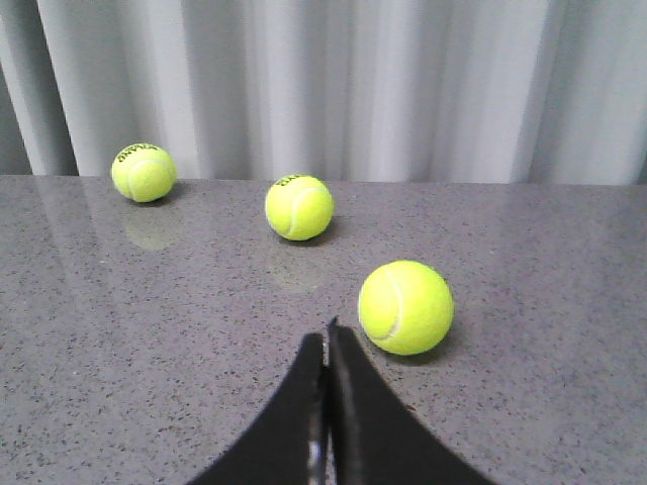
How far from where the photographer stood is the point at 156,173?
0.552m

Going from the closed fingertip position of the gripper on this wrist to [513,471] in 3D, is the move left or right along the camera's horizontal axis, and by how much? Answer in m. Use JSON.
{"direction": "right", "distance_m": 0.104}

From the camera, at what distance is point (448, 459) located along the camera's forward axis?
6.6cm

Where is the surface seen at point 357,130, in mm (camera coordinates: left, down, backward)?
(-48, -129, -643)

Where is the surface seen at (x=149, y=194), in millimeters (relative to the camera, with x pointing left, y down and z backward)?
(191, -40, -556)

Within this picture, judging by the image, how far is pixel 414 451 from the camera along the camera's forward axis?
6.8cm

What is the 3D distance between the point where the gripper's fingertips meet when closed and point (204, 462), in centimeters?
20.8

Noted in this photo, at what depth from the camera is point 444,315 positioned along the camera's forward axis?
33.8 cm

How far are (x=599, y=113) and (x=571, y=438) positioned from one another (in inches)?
17.80

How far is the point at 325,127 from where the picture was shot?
25.23 inches

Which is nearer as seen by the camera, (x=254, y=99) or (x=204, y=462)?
(x=204, y=462)

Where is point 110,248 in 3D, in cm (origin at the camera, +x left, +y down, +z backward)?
(20.7, 1.7, -49.5)

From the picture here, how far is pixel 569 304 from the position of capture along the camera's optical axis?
41.2 centimetres

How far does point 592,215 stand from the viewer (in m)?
0.553

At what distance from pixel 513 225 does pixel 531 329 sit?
0.176m

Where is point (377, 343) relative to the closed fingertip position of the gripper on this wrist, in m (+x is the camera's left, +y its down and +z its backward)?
(-0.037, 0.046, -0.230)

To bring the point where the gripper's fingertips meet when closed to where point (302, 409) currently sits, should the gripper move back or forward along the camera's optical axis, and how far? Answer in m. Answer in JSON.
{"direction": "back", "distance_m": 0.036}

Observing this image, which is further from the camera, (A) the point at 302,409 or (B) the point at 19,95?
(B) the point at 19,95

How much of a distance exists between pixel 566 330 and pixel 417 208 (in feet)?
0.744

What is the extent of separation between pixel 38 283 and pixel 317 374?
42.8 centimetres

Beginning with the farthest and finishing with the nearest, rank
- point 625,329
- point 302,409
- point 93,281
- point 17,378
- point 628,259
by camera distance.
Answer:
point 628,259 → point 93,281 → point 625,329 → point 17,378 → point 302,409

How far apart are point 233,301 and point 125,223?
0.195 meters

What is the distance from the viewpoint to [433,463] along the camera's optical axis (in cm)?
6.5

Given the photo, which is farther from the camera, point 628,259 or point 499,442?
point 628,259

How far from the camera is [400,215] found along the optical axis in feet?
1.821

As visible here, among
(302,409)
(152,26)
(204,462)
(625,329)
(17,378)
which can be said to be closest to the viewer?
(302,409)

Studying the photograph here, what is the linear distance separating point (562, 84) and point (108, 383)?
1.928 ft
